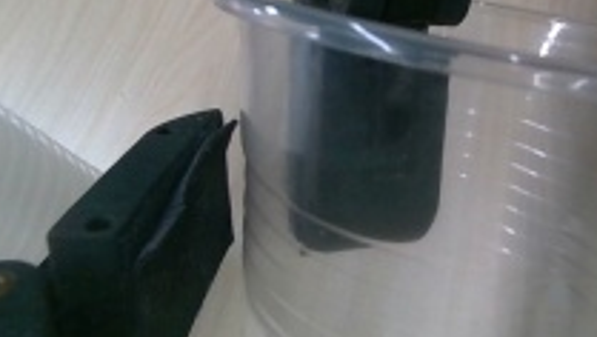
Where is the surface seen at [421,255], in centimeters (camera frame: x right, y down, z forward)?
(1.5, 1.0, 7.4)

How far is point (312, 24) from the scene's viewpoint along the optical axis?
0.218 ft

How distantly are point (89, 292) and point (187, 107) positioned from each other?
20.4 cm

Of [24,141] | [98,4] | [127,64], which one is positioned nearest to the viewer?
[24,141]

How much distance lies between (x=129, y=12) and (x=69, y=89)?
5.1 centimetres

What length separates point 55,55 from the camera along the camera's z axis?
34.4 centimetres

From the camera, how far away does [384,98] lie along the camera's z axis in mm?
65

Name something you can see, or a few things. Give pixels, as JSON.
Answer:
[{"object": "clear cup", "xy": [487, 224]}]

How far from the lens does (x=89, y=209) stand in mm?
76

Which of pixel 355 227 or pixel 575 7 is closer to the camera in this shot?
pixel 355 227

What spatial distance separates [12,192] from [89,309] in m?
0.109

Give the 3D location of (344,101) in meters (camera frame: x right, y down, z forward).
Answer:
(0.005, -0.007, 0.067)

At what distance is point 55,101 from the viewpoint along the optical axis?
12.62 inches

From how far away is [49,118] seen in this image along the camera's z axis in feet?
1.033

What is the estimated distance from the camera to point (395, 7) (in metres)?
0.103

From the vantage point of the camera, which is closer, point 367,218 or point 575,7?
point 367,218

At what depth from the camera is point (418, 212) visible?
6.9 centimetres
